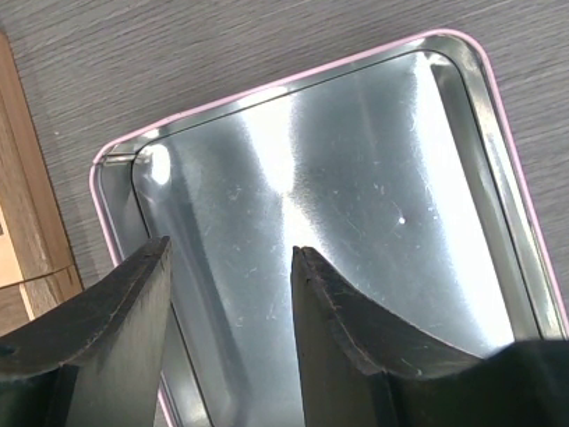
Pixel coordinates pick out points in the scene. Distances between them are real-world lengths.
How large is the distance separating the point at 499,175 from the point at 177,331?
18.8 cm

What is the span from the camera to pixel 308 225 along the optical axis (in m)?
0.292

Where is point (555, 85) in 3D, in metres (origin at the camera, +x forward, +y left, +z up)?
(0.273, -0.131, 0.062)

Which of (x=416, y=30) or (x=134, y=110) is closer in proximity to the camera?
(x=416, y=30)

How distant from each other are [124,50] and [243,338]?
17.2cm

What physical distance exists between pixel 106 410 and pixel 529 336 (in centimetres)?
25.8

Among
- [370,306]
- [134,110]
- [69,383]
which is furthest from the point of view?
[134,110]

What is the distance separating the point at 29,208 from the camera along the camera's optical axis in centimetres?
28.4

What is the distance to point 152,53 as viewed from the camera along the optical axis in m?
0.292

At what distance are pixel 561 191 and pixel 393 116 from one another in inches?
3.51

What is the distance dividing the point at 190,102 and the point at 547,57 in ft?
0.592

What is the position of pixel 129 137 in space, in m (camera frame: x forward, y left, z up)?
(0.250, 0.073, 0.036)

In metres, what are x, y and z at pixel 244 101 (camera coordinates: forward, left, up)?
(0.285, 0.021, 0.059)

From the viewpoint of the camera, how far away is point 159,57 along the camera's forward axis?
292 millimetres

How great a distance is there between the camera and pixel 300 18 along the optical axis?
28.2 cm

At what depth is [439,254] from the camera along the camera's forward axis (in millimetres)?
287

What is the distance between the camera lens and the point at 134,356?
99 mm

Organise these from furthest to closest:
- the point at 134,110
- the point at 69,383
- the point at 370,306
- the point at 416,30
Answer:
the point at 134,110 → the point at 416,30 → the point at 370,306 → the point at 69,383

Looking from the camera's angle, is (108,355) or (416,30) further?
(416,30)

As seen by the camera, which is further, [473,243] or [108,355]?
[473,243]

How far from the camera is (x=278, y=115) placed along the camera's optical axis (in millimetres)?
286

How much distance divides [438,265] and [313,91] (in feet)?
0.362

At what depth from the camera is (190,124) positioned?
0.947 feet
